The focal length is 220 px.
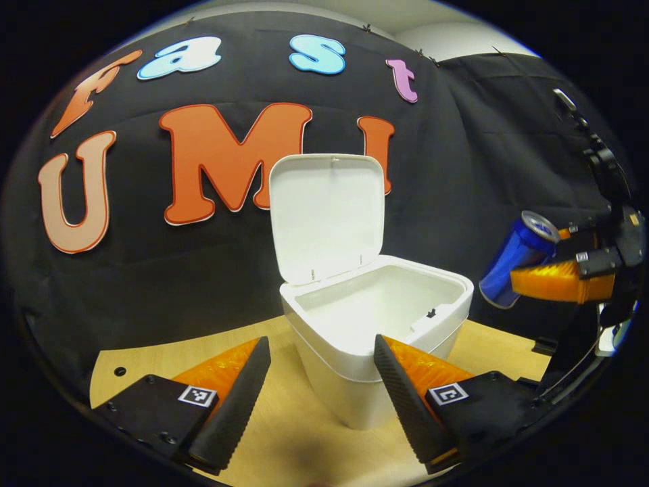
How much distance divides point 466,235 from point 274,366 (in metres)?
0.741

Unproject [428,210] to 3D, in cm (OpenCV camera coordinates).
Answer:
(38.0, -13.7, 71.4)

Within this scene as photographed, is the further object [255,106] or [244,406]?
[255,106]

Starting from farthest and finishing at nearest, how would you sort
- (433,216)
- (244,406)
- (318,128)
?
(433,216) > (318,128) > (244,406)

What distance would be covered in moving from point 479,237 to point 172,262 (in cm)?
90.2

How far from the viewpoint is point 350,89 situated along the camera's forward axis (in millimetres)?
492

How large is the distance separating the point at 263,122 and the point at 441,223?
0.662 meters

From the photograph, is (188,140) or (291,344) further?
(291,344)

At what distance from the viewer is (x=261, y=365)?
0.374 feet

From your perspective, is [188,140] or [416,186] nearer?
[188,140]

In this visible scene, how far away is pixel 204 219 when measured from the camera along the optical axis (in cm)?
44.3

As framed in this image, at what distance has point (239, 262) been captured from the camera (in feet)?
1.717

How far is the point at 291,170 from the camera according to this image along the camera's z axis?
261 millimetres

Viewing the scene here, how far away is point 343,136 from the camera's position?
1.761ft

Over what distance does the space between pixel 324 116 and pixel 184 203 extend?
43.2 centimetres

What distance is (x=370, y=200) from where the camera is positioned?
0.334 meters

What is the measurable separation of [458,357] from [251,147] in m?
0.768

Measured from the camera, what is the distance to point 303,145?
0.498 metres

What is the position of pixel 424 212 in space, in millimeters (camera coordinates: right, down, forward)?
(366, -130, 729)

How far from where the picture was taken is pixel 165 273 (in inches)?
16.69

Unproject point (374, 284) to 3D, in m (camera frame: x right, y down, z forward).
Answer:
(0.086, 0.080, 0.359)

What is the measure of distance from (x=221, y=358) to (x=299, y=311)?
5.17 inches

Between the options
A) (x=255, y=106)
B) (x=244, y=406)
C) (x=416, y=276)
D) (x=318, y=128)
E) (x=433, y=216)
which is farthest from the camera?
(x=433, y=216)
